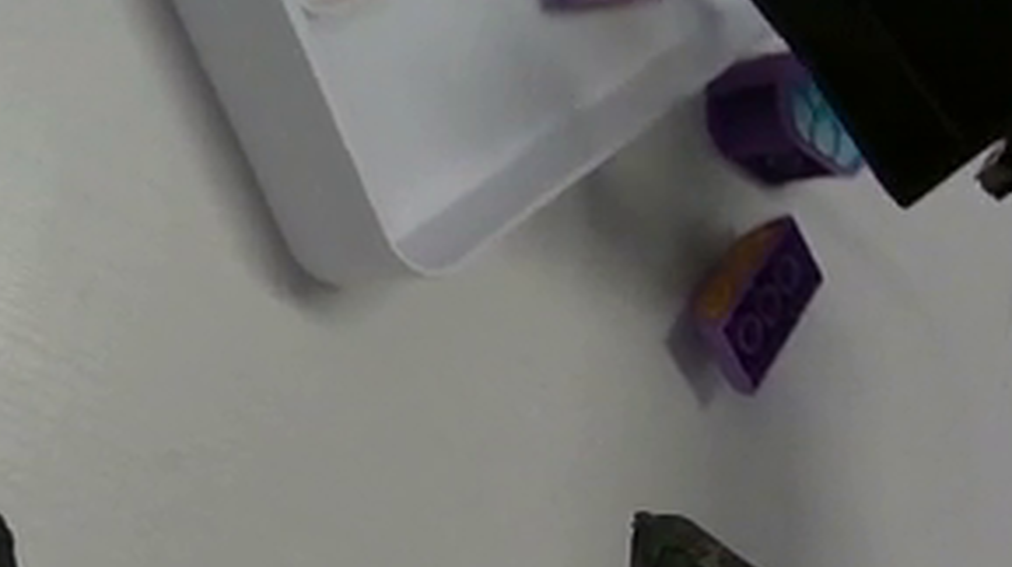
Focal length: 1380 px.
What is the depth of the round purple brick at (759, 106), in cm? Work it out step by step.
True size ~ 5.1 cm
Endpoints: (732, 65), (808, 179)
Apparent size = sqrt((808 - 732)**2 + (179 - 65)**2) = 137 px
Distance from the camera = focal length * true size / apparent size = 1380 * 5.1 / 137 = 51.4 cm
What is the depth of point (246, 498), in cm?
37.2
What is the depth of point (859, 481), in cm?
57.0
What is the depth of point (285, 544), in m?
0.38
